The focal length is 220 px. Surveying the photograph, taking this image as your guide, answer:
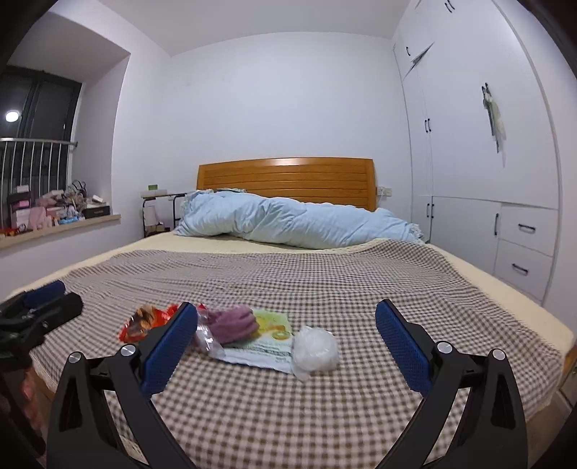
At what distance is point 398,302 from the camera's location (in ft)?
1.505

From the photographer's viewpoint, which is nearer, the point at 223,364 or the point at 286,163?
the point at 223,364

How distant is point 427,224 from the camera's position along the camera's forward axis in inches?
67.27

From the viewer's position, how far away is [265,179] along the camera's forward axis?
2.088m

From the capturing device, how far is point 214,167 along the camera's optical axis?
6.948 ft

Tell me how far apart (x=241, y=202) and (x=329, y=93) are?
5.316ft

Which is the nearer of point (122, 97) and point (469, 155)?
point (469, 155)

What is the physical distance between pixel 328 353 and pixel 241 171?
6.753 ft

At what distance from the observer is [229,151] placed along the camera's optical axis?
6.972ft

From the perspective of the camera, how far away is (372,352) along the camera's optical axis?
0.311 meters

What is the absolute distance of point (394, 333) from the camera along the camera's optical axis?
0.087 meters

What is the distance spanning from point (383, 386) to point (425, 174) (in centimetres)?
201.3

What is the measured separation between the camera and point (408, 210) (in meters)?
2.060

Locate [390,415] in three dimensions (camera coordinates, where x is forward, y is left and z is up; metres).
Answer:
(0.180, -0.123, -0.210)

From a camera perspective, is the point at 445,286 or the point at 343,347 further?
the point at 445,286

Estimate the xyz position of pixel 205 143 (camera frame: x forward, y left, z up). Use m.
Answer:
(2.124, 0.872, 1.025)

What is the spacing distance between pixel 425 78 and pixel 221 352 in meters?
2.307

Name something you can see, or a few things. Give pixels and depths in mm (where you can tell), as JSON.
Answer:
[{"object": "bedside stand", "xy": [157, 194], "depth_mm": 1916}, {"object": "purple wad", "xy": [233, 323], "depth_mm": 330}, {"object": "cluttered windowsill", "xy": [54, 217]}, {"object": "flat white-green packet", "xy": [269, 337], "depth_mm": 359}, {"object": "white plastic ball", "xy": [316, 352], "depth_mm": 286}, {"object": "red snack bag", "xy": [144, 321], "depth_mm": 311}]
